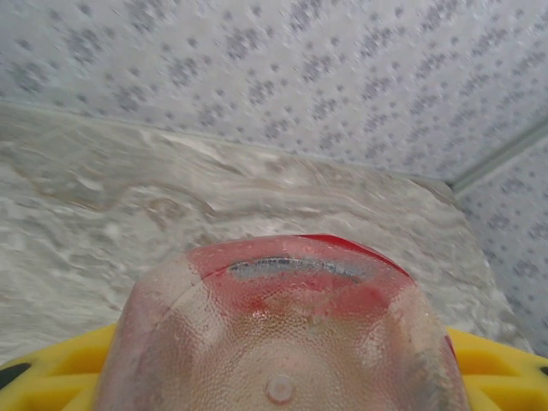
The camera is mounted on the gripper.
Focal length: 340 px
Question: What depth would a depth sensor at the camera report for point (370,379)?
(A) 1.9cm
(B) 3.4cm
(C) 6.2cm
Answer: (C)

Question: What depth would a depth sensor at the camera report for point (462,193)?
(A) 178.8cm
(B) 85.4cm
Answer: (B)

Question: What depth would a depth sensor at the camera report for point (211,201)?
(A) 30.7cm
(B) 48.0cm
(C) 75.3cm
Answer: (B)

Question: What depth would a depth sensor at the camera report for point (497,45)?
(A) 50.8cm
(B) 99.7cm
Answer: (A)

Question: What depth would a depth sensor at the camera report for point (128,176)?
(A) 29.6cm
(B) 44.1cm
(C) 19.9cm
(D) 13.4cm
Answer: (B)

